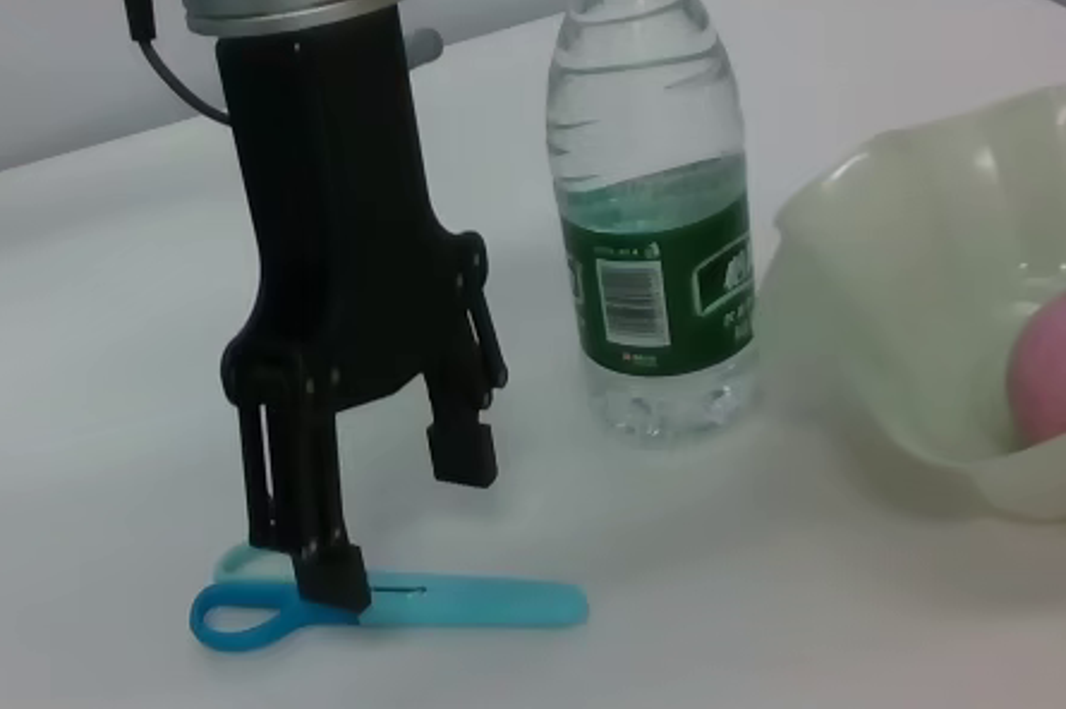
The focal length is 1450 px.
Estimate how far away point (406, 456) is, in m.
0.51
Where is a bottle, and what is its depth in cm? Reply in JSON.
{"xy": [650, 188], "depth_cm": 43.7}
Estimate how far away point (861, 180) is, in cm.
49.9
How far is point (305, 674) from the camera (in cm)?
42.9
